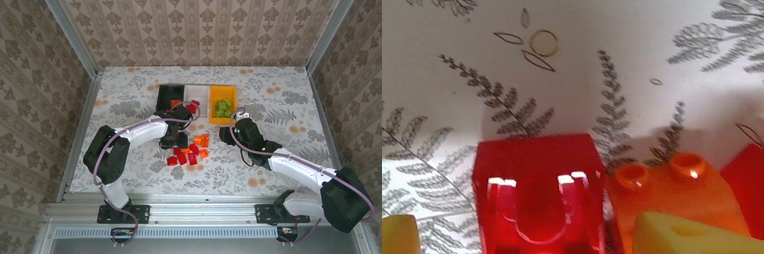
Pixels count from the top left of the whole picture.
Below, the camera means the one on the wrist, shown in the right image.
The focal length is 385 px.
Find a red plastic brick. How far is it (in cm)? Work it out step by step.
Pixel: (540, 237)
Edges: (481, 234), (604, 226)
Apparent size = √((604 - 481)² + (234 - 226)²) = 123 px
Actual size ≈ 3.2 cm
Depth = focal length × actual size / apparent size = 385 × 3.2 / 123 = 10.0 cm
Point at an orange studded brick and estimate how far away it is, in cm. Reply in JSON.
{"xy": [673, 193], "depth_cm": 10.2}
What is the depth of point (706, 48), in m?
0.105
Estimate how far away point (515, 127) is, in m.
0.112
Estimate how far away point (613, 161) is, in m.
0.116
